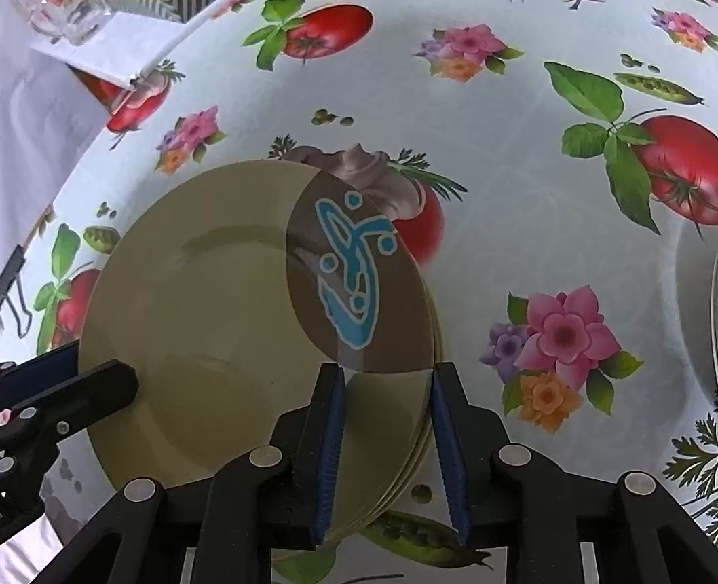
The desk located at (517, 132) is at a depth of 18.0 cm.
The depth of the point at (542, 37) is 19.9 cm.
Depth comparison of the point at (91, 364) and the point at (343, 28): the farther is the point at (343, 28).
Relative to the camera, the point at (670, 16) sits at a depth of 18.4 cm.
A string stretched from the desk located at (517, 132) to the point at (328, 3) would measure 19.5 cm.
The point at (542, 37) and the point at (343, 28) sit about 13.3 cm from each other.
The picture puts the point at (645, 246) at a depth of 14.4 cm.
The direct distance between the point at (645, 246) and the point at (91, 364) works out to 24.3 cm.
